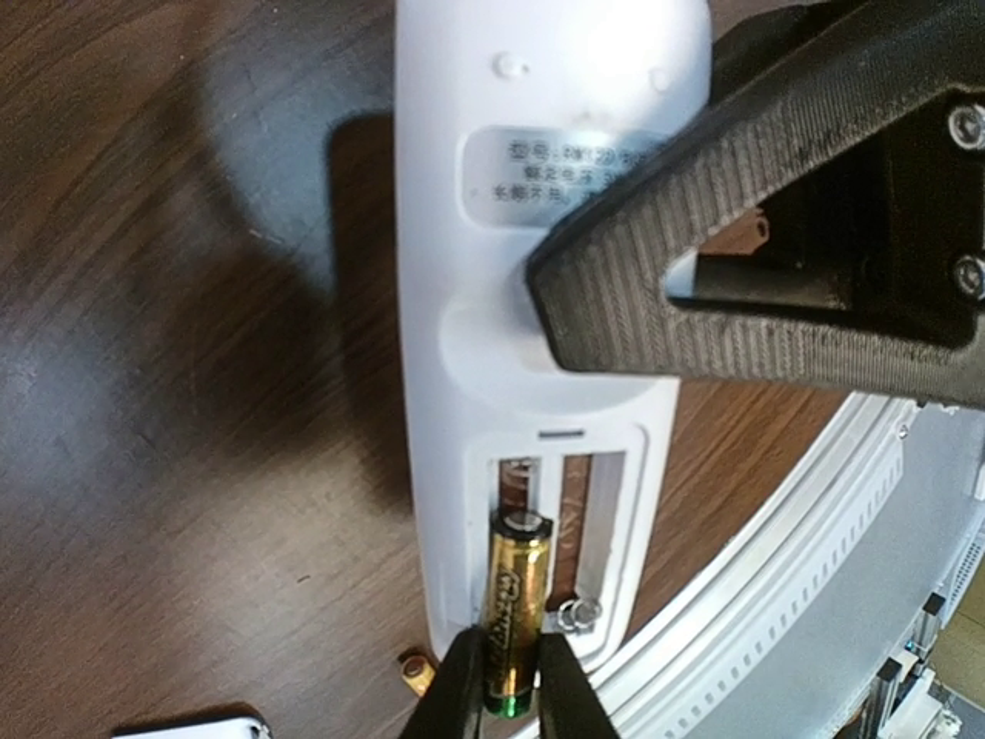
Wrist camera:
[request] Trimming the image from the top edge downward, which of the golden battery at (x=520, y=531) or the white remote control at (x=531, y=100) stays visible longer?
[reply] The golden battery
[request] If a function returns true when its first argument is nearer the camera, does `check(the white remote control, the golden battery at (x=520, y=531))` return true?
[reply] Yes
